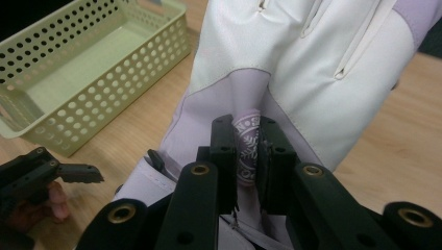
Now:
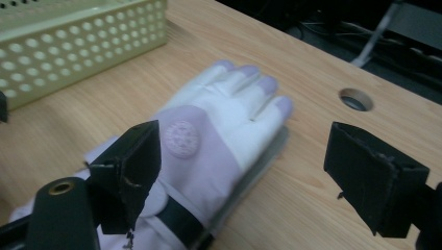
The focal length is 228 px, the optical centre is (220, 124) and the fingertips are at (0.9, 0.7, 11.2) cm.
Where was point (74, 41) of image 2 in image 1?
[119, 77]
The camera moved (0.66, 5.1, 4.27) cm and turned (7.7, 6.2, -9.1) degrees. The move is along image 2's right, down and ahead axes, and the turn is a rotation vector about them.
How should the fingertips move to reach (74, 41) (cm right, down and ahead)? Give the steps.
Same point in image 1: (119, 77)
Lens distortion: small
With the camera's turn undone = (119, 77) rotated by (-7.7, -6.2, 9.1) degrees = (98, 89)
Shift in y = 89 − 41 = 48 px
Pixels from centre = 89 − 124 = -35 px
Depth = (focal length × move down − pixels from centre × move ahead) / shift = (228 × 5.1 − (-35) × 4.27) / 48 = (1162.8 − (-149.45)) / 48 = 1312.25 / 48 = 27.3 cm
Right of the camera ≈ -17.7 cm
Down from the camera ≈ -10.2 cm
From the fingertips = (right, down, depth) − fingertips = (-17.7, -10.2, 27.3) − (0.9, 0.7, 11.2) = (-18.6, -10.9, 16.1) cm
Between the fingers? no
